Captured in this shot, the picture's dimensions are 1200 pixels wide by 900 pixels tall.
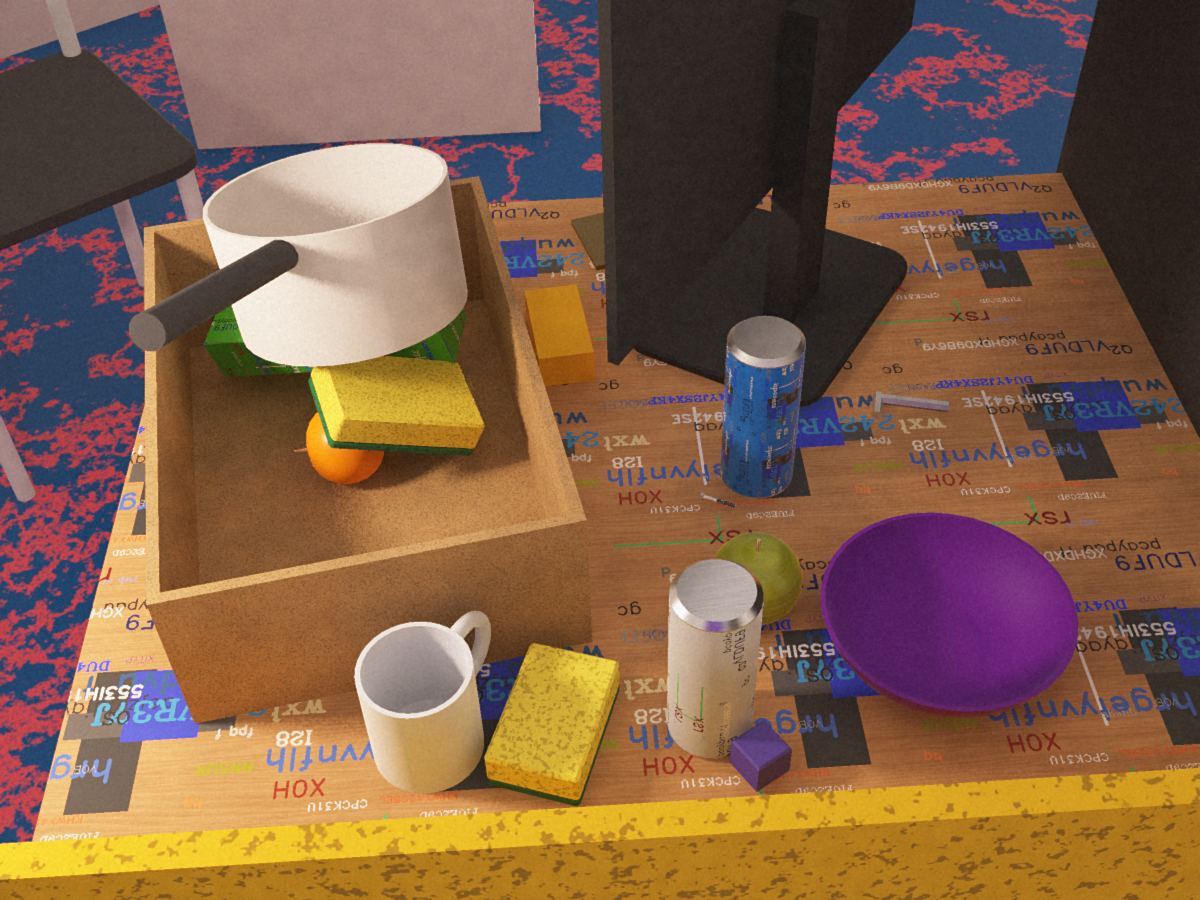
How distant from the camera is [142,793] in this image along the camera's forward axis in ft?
2.786

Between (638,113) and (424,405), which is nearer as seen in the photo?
(638,113)

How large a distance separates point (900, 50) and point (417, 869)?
2.707 m

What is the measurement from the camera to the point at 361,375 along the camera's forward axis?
981mm

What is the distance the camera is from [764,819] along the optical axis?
701 mm

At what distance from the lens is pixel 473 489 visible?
1020mm

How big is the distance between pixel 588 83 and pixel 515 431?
208.5cm

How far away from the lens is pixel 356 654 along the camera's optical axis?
2.868 ft

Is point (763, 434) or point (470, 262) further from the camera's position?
point (470, 262)

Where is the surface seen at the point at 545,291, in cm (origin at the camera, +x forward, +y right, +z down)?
(114.0, -4.5, -13.0)

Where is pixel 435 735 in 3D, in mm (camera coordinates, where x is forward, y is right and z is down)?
(805, -95, 165)

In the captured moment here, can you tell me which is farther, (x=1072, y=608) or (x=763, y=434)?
(x=763, y=434)

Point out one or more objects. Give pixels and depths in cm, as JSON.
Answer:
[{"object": "cube", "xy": [760, 755], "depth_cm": 82.7}]

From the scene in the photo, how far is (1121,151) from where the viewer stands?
1.155 m

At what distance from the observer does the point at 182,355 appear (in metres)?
1.090

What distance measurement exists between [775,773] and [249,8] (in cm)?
221.3

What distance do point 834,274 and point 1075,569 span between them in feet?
1.133

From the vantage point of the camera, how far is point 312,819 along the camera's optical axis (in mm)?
833
